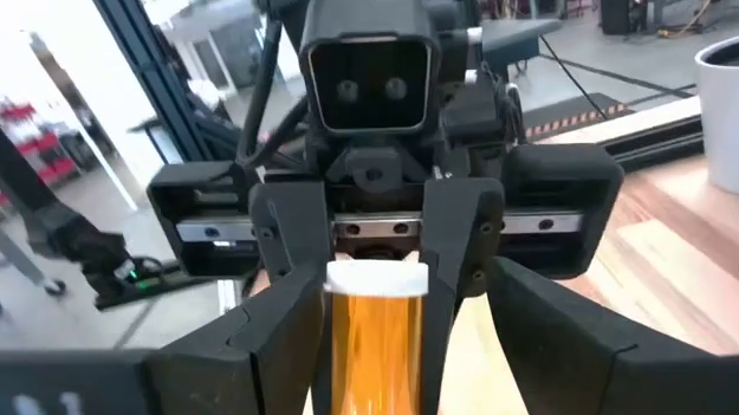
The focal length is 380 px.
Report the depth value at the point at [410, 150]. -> 159 mm
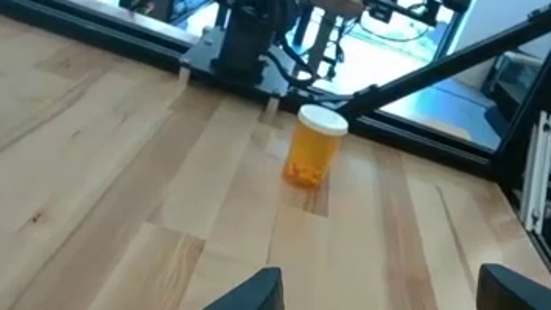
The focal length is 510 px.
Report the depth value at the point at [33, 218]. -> 326 mm
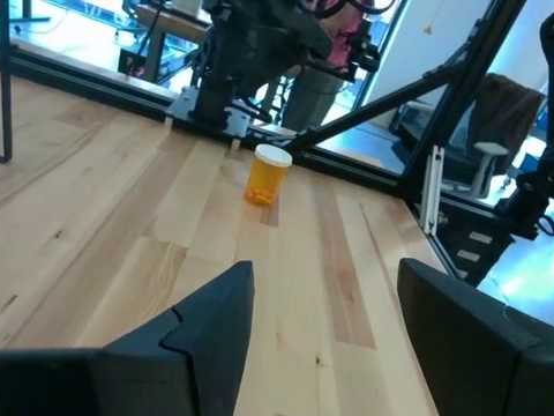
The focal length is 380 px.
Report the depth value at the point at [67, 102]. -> 540 mm
